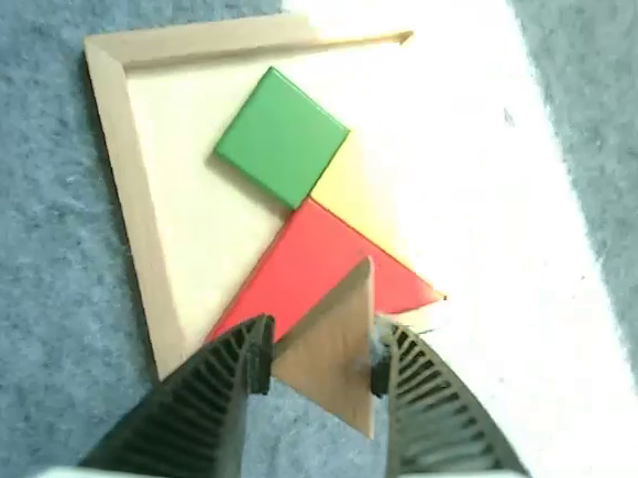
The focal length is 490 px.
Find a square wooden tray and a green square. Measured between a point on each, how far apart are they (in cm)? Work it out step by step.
Square wooden tray: pixel (113, 139), depth: about 16.2 cm
Green square: pixel (283, 137), depth: about 17.2 cm
Difference in the image plane: about 5.4 cm
Depth difference = 17.2 - 16.2 = 1.0 cm
Total distance = sqrt(difference in the image plane^2 + depth difference^2) = sqrt(5.4^2 + 1.0^2) = 5.5 cm
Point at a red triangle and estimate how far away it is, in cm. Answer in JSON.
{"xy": [310, 264], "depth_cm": 17.9}
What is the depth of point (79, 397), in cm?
17.2
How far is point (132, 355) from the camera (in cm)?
17.5
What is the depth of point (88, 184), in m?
0.166
